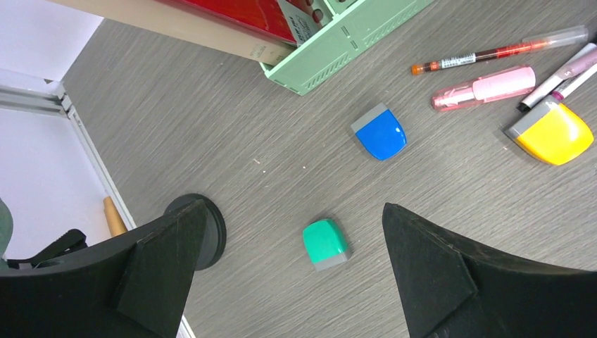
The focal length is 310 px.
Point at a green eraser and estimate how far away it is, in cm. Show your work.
Pixel: (326, 246)
Endpoints: (314, 222), (335, 264)
Size in the image = sqrt((335 - 314)^2 + (264 - 222)^2) = 47 px
True size ≈ 5.2 cm
Depth = focal length * true size / size in the image = 310 * 5.2 / 47 = 34.3 cm
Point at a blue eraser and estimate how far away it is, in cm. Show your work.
Pixel: (378, 129)
Endpoints: (366, 113), (395, 153)
Size in the image = sqrt((395 - 366)^2 + (153 - 113)^2) = 49 px
True size ≈ 5.2 cm
Depth = focal length * true size / size in the image = 310 * 5.2 / 49 = 32.9 cm
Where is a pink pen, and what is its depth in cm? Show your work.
Pixel: (506, 84)
Endpoints: (480, 76), (486, 102)
Size in the image = sqrt((486 - 480)^2 + (102 - 76)^2) = 27 px
True size ≈ 2.5 cm
Depth = focal length * true size / size in the image = 310 * 2.5 / 27 = 28.7 cm
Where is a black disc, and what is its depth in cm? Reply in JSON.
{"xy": [214, 237], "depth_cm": 41.1}
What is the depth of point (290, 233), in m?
0.383
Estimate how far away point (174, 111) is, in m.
0.453
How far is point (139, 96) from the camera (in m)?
0.482
